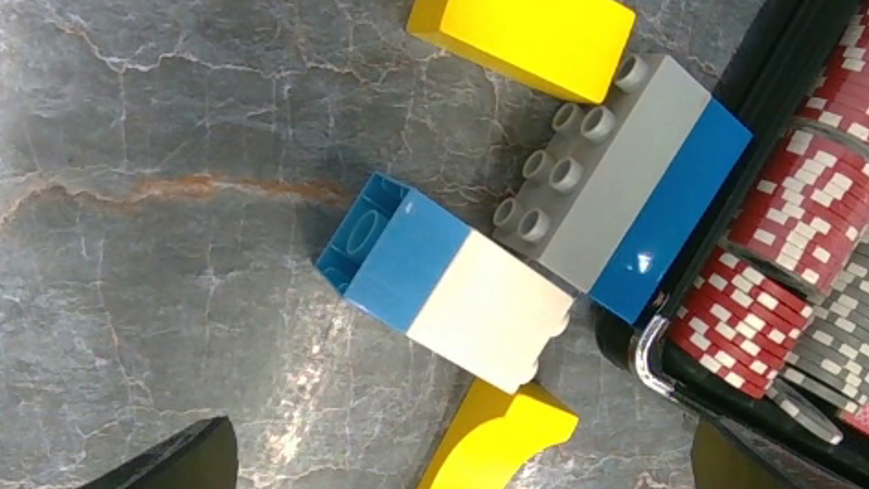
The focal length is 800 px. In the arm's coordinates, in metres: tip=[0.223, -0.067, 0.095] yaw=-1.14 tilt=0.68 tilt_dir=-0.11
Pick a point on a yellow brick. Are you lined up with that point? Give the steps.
Yellow brick: at (507, 11)
Going straight down, the gripper lands at: (344, 313)
Gap right in the image: about 0.037 m
Gap up in the image: about 0.079 m
Image right, in the arm's axes = (cos(yaw), sin(yaw)) = (cos(-1.14), sin(-1.14)) = (0.418, -0.909)
Image up, in the arm's axes = (-sin(yaw), cos(yaw)) = (0.909, 0.418)
Move = gap right * image right + gap up * image up = 0.037 * (0.418, -0.909) + 0.079 * (0.909, 0.418) = (0.087, -0.001) m
New position = tip + move = (0.223, -0.067) + (0.087, -0.001) = (0.310, -0.068) m
Distance to move = sqrt(0.087^2 + (-0.001)^2) = 0.087 m
Lined up (within 0.02 m)? 0.087 >= 0.02, so no
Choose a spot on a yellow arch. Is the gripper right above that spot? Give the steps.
Yellow arch: at (507, 425)
Going straight down, the gripper lands at: (344, 313)
Gap right in the image: about 0.044 m
Gap up in the image: about -0.034 m
Image right, in the arm's axes = (cos(yaw), sin(yaw)) = (cos(-1.14), sin(-1.14)) = (0.418, -0.909)
Image up, in the arm's axes = (-sin(yaw), cos(yaw)) = (0.909, 0.418)
Move = gap right * image right + gap up * image up = 0.044 * (0.418, -0.909) + (-0.034) * (0.909, 0.418) = (-0.013, -0.054) m
New position = tip + move = (0.223, -0.067) + (-0.013, -0.054) = (0.210, -0.121) m
Distance to move = sqrt((-0.013)^2 + (-0.054)^2) = 0.056 m
Lined up (within 0.02 m)? 0.056 >= 0.02, so no
